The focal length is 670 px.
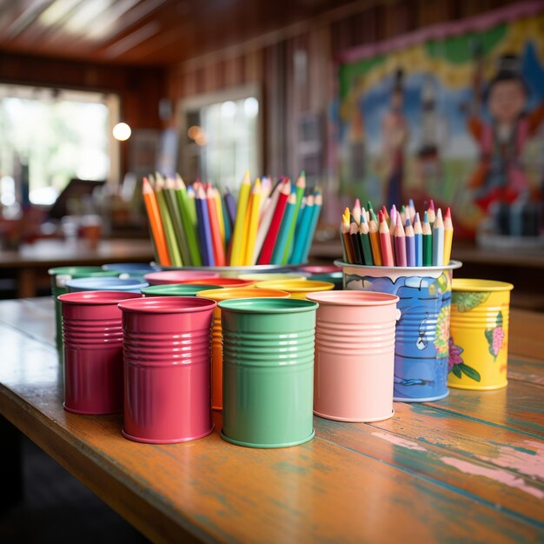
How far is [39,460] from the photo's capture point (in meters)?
2.55

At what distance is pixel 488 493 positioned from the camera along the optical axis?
0.55m

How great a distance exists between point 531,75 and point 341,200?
1.66 meters

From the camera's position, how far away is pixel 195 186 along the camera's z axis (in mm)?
1141

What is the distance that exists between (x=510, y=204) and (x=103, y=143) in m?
4.62

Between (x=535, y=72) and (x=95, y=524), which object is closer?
(x=95, y=524)

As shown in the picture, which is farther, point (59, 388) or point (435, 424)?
point (59, 388)

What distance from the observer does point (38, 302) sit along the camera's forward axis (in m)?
1.82

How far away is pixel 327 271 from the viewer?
48.2 inches

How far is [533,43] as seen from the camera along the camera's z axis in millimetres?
3576

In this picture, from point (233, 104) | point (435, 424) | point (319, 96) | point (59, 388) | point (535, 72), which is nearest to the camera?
point (435, 424)

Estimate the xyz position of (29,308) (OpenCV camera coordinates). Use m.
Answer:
(-0.62, 0.09, 1.70)

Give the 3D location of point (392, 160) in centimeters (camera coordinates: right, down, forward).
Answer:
(80, -75, 445)

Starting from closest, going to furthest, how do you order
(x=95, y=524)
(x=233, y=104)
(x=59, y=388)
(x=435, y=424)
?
1. (x=435, y=424)
2. (x=59, y=388)
3. (x=95, y=524)
4. (x=233, y=104)

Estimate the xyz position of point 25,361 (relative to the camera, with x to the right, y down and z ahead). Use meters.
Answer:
(-0.40, 0.14, 1.08)

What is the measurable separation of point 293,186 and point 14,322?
0.73 m

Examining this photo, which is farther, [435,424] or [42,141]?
[42,141]

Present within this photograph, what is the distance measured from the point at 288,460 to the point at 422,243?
0.34 metres

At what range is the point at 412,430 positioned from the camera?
718 millimetres

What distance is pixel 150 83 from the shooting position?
6.96 metres

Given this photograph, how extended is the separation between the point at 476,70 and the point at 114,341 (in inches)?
143

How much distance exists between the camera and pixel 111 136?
7004 mm

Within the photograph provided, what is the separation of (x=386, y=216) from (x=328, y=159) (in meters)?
4.20
